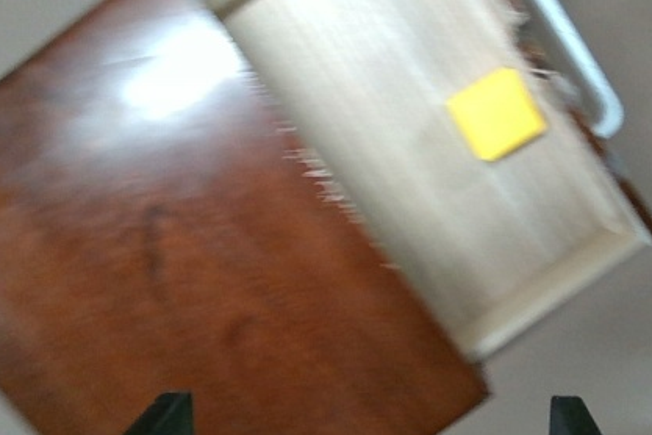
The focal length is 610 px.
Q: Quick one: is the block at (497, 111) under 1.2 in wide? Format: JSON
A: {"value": false}
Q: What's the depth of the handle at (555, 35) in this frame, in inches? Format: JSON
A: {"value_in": 17.3}
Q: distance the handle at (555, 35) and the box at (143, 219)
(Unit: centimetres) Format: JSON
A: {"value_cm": 30.8}
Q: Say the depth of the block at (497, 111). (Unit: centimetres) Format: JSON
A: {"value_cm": 42.9}
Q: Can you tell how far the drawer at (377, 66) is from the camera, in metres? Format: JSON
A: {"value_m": 0.455}
